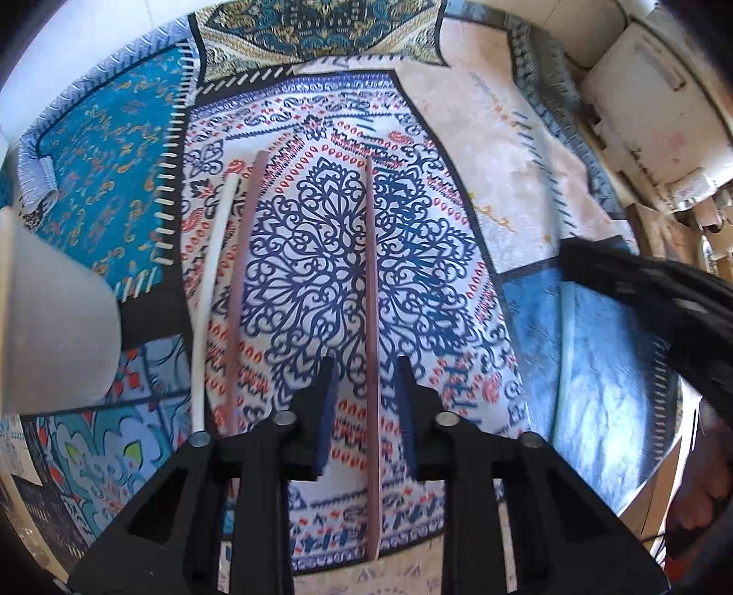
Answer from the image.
Query: How far back from the lens is the spot at (344, 303)?
Result: That's 5.4 inches.
Query: What's the spatial distance between the spot at (360, 127) and the spot at (472, 451)?
Result: The distance is about 7.4 inches.
Query: How far does the camera sit from the spot at (136, 373)?
Result: I'd say 4.3 inches.
